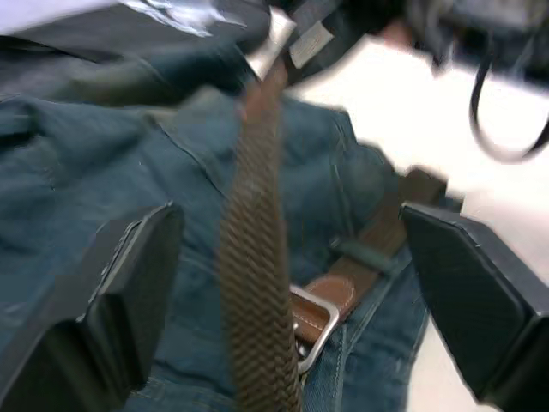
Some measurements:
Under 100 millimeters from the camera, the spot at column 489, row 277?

yes

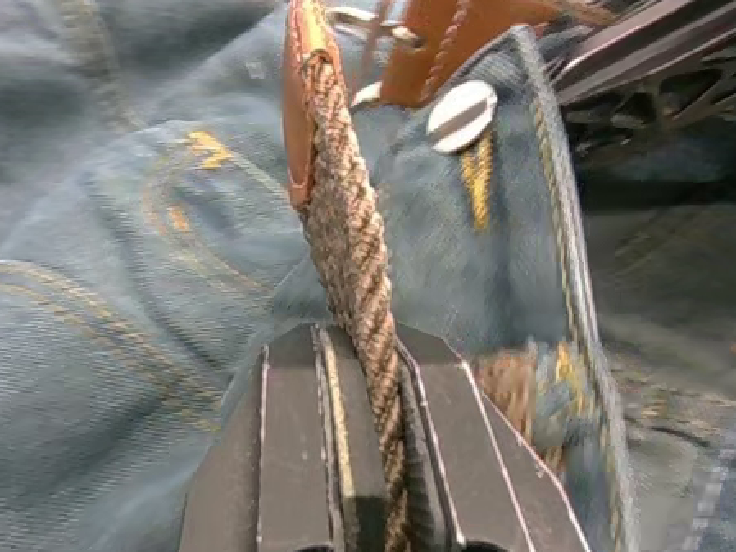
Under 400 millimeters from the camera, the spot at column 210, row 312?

yes

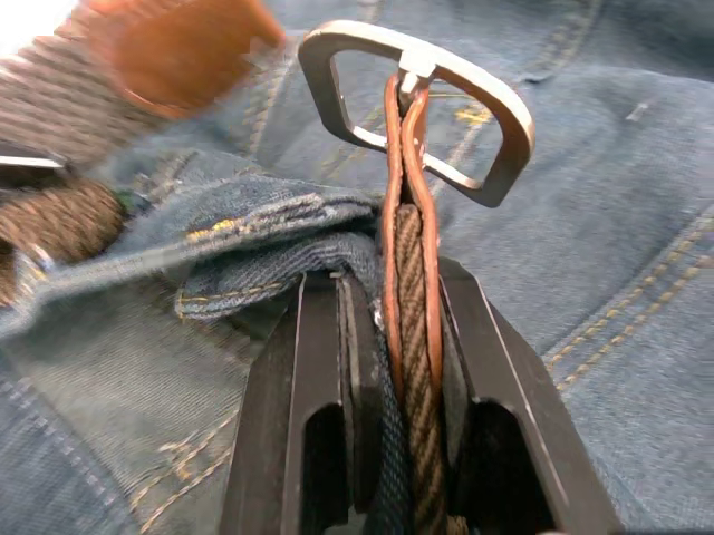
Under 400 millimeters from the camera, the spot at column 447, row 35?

yes

